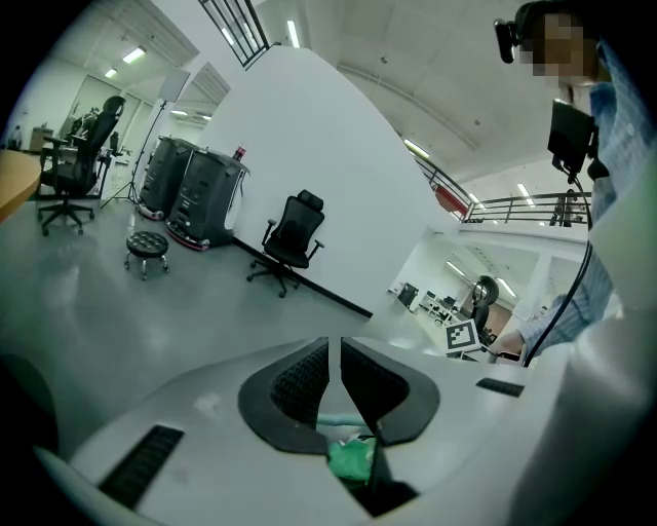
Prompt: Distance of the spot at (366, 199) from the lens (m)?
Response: About 1.96 m

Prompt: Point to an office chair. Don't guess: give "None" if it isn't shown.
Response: (294, 242)

